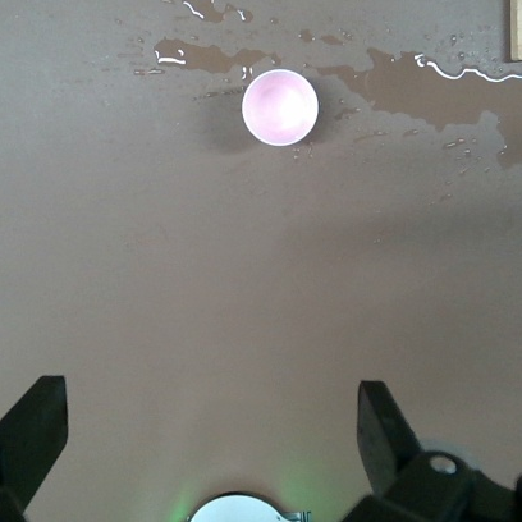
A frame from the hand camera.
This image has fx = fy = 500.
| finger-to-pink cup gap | 41.2 centimeters. |
